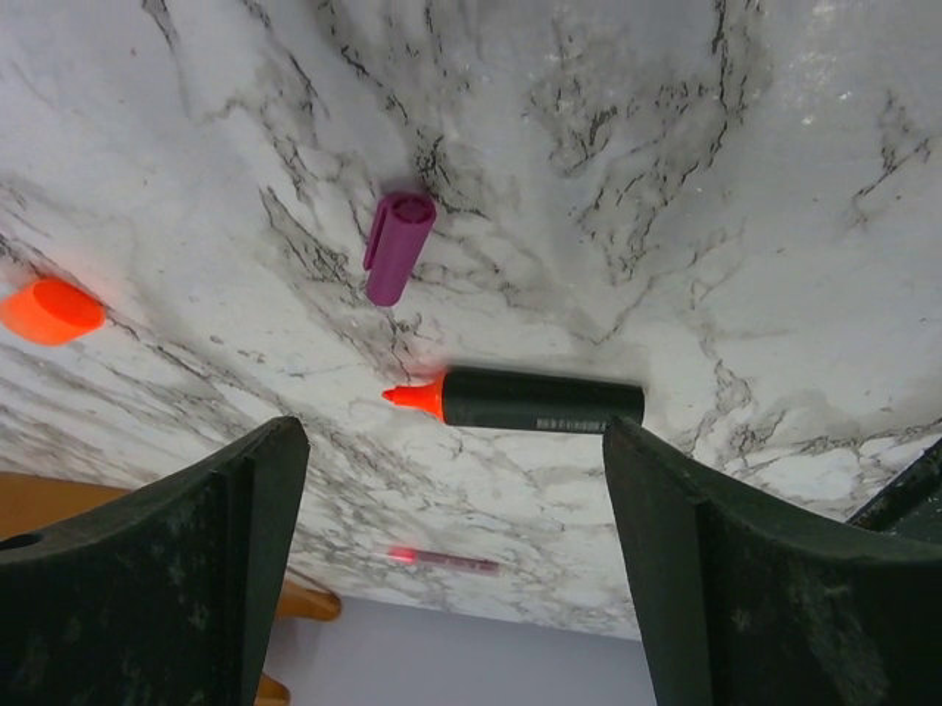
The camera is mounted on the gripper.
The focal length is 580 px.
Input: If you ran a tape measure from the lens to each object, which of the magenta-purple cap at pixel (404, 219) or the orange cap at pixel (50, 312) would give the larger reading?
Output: the orange cap
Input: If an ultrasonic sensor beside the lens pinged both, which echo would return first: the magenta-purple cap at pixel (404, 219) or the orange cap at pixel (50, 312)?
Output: the magenta-purple cap
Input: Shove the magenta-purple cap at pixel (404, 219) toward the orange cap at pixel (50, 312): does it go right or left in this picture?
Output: left
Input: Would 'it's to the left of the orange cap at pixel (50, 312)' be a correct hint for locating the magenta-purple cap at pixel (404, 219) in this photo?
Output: no
